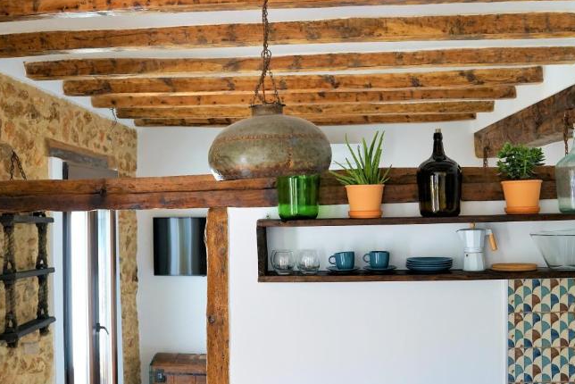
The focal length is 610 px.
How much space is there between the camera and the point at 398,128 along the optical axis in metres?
5.63

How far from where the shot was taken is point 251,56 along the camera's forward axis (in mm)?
3400

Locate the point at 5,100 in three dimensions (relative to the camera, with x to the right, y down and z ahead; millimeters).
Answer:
(-1491, -484, 3168)

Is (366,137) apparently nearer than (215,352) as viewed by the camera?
No

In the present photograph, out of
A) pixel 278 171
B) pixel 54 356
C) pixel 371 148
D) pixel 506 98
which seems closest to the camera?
pixel 278 171

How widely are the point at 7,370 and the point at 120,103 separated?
1987mm

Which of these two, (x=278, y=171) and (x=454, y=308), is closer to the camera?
(x=278, y=171)

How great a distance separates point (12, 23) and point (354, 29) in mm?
1574

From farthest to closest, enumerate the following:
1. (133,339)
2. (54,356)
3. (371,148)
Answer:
(133,339), (54,356), (371,148)

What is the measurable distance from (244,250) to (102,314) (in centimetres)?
261

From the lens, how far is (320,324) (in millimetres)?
2667

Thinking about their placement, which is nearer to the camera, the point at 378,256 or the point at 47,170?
the point at 378,256

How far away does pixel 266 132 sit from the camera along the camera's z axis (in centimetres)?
151

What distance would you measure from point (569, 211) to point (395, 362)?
0.93m

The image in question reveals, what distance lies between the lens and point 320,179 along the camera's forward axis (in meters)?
2.57

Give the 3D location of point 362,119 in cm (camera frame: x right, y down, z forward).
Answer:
(65, -63, 538)

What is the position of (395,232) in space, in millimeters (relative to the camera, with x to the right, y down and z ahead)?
(459, 173, 2650)

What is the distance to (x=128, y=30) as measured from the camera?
2825 mm

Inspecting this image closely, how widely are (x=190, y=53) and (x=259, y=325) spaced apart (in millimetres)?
1567

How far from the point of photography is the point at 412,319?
2664mm

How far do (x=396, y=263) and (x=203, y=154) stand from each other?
322 cm

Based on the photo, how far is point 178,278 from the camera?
5581 millimetres

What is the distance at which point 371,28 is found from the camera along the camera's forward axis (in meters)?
2.81
